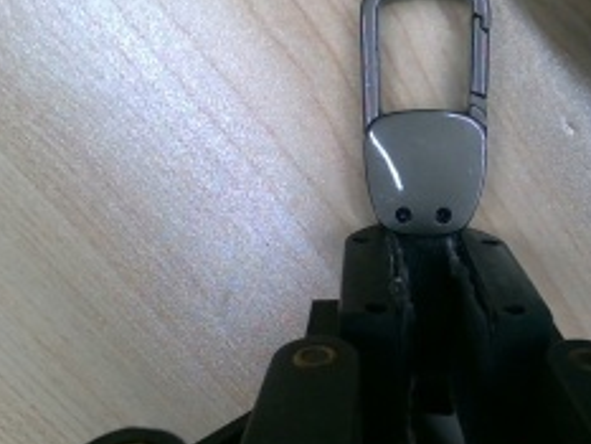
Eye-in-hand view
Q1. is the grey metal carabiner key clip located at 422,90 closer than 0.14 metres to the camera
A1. yes

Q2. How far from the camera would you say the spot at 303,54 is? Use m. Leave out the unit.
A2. 0.100

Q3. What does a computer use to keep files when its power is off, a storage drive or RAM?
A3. A storage drive.

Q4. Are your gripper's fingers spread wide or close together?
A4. They are close together.

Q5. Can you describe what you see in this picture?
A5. A shiny grey metal clip lies on a pale wood-grain surface at the tips of my black gripper.

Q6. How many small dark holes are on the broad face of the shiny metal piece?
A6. Two.

